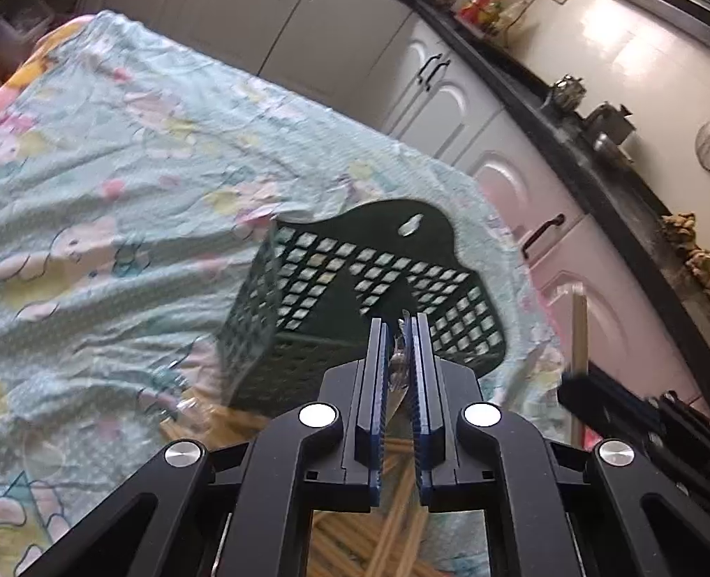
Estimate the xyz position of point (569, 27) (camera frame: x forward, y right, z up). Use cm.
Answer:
(141.8, 90.6, 109.4)

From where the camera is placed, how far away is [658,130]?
1.047 metres

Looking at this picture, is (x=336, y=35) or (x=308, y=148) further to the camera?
(x=336, y=35)

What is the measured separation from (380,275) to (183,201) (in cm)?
20.3

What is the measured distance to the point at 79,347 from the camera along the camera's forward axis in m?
0.247

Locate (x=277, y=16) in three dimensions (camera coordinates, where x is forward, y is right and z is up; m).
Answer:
(1.379, -0.317, 1.015)

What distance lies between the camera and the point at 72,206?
0.297m

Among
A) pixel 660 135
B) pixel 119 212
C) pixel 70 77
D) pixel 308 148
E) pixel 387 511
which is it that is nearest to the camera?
pixel 387 511

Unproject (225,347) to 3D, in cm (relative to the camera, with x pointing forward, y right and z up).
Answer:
(30.3, -9.4, -4.4)

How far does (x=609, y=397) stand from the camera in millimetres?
151

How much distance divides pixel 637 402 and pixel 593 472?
120 mm

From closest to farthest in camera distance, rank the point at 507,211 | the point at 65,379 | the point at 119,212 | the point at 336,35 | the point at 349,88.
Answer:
the point at 65,379 < the point at 119,212 < the point at 507,211 < the point at 336,35 < the point at 349,88

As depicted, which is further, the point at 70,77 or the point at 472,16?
the point at 472,16

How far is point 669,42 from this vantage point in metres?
0.995

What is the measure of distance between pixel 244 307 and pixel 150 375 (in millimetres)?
84

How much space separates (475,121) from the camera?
1018mm

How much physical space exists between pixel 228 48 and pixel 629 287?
5.210 feet

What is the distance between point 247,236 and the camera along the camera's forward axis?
39.2 cm

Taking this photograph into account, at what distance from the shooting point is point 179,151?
1.359ft

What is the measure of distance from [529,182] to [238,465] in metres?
0.878

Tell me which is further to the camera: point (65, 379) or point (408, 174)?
point (408, 174)

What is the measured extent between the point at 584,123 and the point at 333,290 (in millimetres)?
1173

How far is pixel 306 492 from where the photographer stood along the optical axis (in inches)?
2.94
